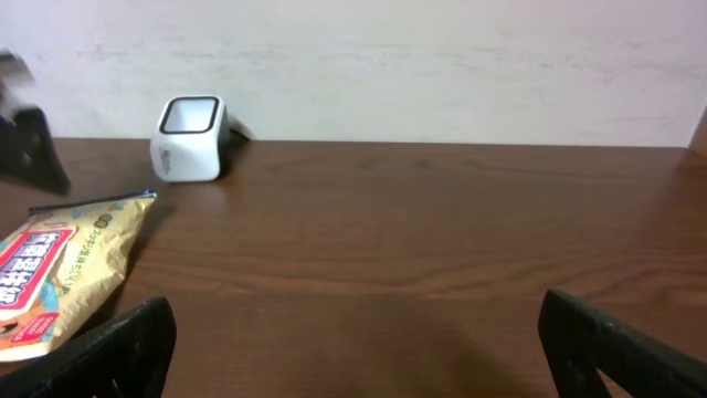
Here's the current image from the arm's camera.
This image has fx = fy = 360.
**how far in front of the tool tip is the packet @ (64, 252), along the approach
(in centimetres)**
18.5 cm

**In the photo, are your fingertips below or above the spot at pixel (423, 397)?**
Above

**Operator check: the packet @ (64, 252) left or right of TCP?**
Left

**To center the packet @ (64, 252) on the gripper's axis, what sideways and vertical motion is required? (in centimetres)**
Left 24.8 cm, down 9.9 cm

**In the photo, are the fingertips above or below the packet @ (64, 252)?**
Below

